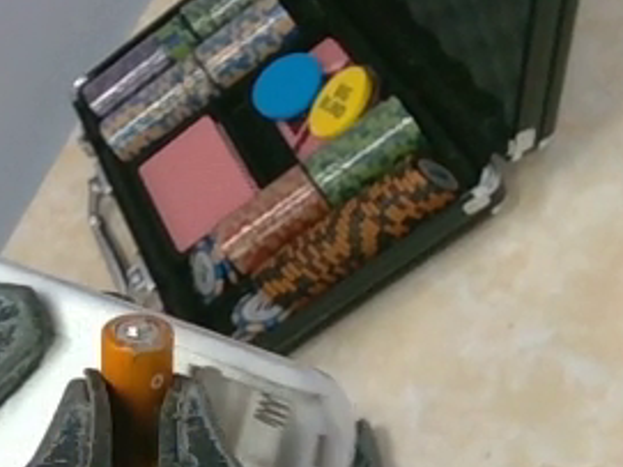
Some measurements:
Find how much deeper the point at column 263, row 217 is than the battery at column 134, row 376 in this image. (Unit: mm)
476
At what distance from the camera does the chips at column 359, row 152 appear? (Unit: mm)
596
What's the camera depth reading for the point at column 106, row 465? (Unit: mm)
104
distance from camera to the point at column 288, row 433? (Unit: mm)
146
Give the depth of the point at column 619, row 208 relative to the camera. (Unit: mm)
563
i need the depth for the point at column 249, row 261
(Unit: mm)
601
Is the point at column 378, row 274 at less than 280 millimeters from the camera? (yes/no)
No.
